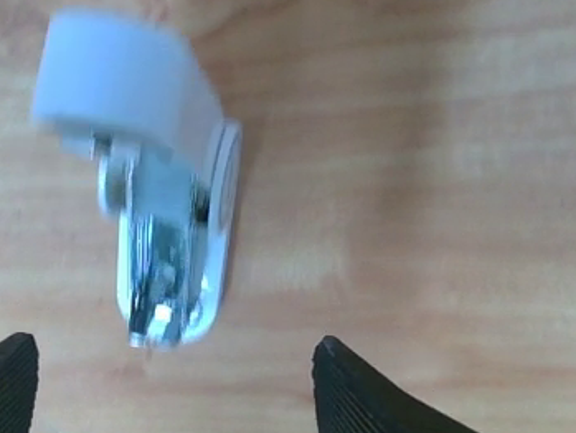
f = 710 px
<question>How far is point (0, 288) from me, looking through this camera in millimeters?</question>
<answer>about 199 mm</answer>
<question>Quick one: point (325, 9) nearer the lens than point (38, 197)?</question>
<answer>yes</answer>
<question>Estimate depth: point (494, 126). (Unit: millimeters)</question>
<answer>about 163 mm</answer>
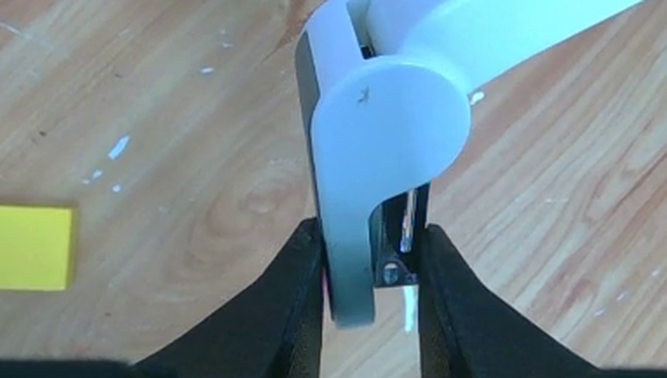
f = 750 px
<question>How far is point (187, 54) from me, looking through this camera in millimeters?</question>
<answer>about 252 mm</answer>
<question>Quick one: point (422, 260) nearer the lens than point (627, 303)?</question>
<answer>yes</answer>
<question>Estimate depth: point (586, 189). (Unit: millimeters)</question>
<answer>about 279 mm</answer>
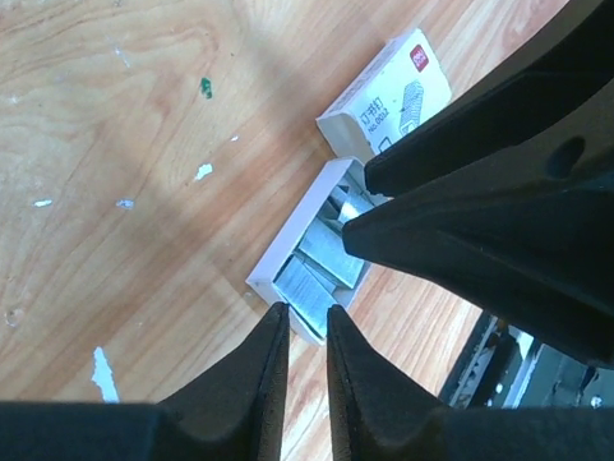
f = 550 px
<question>How far is point (300, 295) from me, looking through this camera in millimeters?</question>
<answer>about 171 mm</answer>
<question>Quick one: point (161, 341) nearer the lens than point (512, 234)?</question>
<answer>no</answer>
<question>Estimate depth: point (250, 69). (Unit: millimeters)</question>
<answer>about 178 mm</answer>
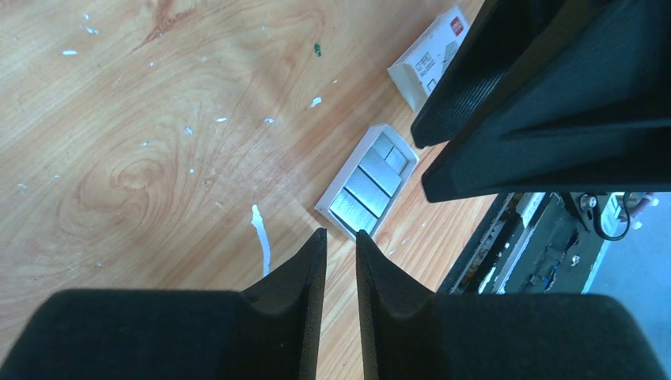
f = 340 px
<question>How far is point (578, 46) from me, looking through this camera in millimeters?</question>
<answer>about 87 mm</answer>
<question>Quick one: point (490, 266) nearer the lens than point (58, 272)?</question>
<answer>no</answer>
<question>Estimate depth: point (3, 245). (Unit: millimeters)</question>
<answer>about 112 mm</answer>
